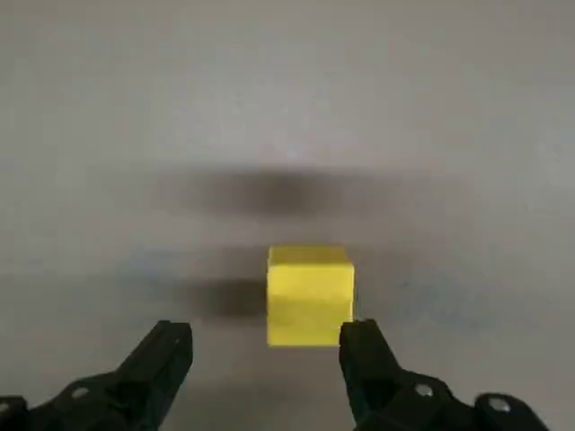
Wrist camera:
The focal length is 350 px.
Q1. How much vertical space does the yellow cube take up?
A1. Approximately 4.9 cm

